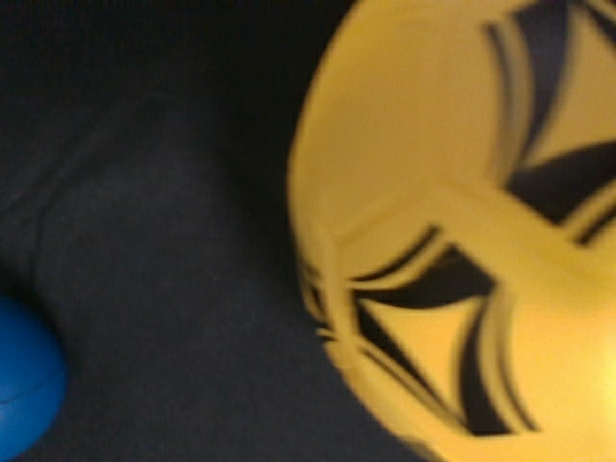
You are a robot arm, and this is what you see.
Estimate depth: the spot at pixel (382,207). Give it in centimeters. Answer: 12.1 centimeters.
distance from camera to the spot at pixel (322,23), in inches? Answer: 9.3 inches.
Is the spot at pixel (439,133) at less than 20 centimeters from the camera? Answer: Yes.
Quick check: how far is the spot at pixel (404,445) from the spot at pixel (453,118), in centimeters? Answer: 16.3 centimeters.
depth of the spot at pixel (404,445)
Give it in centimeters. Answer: 23.4 centimeters.
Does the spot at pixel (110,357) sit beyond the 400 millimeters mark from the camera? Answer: No.
